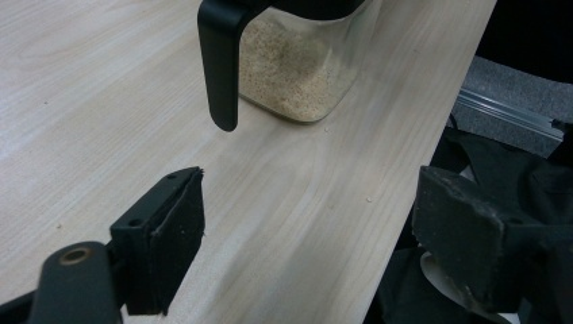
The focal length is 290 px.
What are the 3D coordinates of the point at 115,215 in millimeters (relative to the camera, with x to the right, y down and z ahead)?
(-81, 25, 139)

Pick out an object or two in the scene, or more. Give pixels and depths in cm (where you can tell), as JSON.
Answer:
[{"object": "container", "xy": [296, 73]}, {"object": "black handle", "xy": [219, 61], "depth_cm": 11.7}]

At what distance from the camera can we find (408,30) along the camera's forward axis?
23.4 cm

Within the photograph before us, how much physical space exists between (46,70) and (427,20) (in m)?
0.29

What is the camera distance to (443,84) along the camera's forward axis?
20.0 centimetres

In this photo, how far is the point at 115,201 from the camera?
143 mm

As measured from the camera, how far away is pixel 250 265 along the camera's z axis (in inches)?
5.10

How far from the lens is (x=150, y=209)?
0.07m

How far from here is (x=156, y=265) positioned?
0.219 ft

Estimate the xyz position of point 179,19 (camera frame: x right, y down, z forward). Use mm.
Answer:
(-84, -112, 228)

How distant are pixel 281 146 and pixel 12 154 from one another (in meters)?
0.14

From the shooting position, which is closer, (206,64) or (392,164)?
(206,64)

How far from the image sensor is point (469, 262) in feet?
0.23

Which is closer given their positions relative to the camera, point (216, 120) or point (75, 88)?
point (216, 120)

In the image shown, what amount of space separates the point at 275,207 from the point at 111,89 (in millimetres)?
131

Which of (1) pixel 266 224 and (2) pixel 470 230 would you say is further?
(1) pixel 266 224

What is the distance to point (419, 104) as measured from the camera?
0.619ft

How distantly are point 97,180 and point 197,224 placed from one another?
0.09 meters
